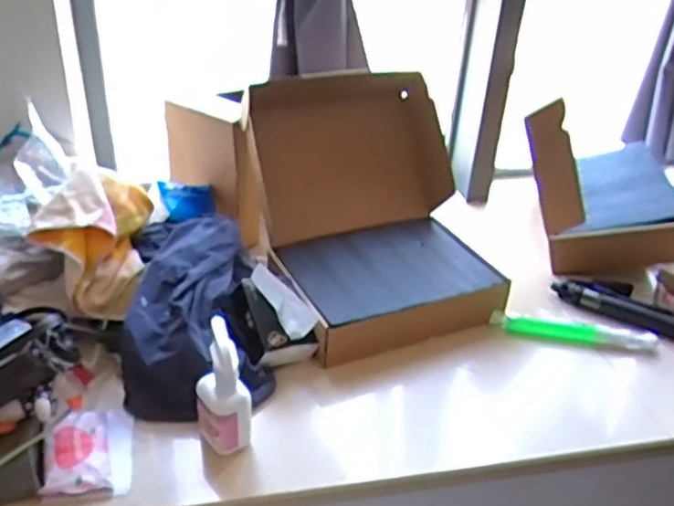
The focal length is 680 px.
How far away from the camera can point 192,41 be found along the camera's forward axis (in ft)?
4.612

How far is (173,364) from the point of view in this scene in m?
0.948

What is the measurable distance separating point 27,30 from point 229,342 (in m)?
0.764

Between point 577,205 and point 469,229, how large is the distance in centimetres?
34.7

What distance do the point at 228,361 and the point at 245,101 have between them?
53.4cm

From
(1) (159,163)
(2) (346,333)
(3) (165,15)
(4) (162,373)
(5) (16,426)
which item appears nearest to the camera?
(5) (16,426)

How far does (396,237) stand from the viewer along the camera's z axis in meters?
1.270

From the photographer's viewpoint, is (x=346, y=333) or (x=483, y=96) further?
(x=483, y=96)

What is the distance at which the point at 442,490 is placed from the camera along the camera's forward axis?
96.9 cm

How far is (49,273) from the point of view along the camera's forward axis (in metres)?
1.119

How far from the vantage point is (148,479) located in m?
0.875

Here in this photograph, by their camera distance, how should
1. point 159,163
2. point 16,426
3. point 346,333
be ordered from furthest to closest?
point 159,163 → point 346,333 → point 16,426

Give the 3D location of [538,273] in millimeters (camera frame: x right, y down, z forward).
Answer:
(379, 39, 1275)

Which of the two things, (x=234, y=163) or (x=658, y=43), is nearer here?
(x=234, y=163)

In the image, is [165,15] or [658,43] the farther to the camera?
[658,43]

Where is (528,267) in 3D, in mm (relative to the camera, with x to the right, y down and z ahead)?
(358, 27, 1268)

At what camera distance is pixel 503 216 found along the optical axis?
1.499 meters

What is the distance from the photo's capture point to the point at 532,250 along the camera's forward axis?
1.322 metres

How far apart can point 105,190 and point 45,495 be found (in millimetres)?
465

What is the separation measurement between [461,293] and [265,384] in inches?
13.71

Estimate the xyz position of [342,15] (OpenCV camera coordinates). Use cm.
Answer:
(1.0, -45.9, 130.6)

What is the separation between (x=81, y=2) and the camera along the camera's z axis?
50.97 inches

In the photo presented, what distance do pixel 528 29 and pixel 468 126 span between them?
103.1 cm
